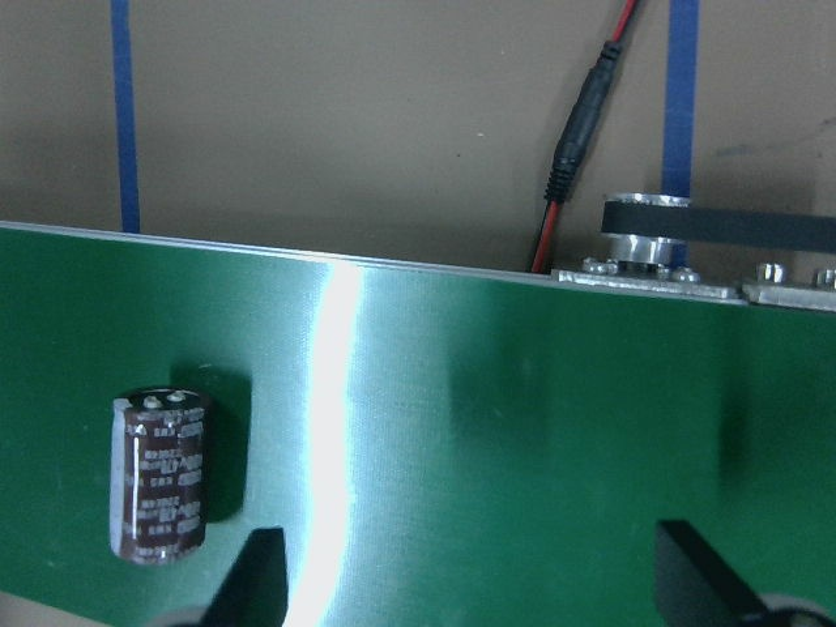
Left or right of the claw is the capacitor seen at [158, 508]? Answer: Left.
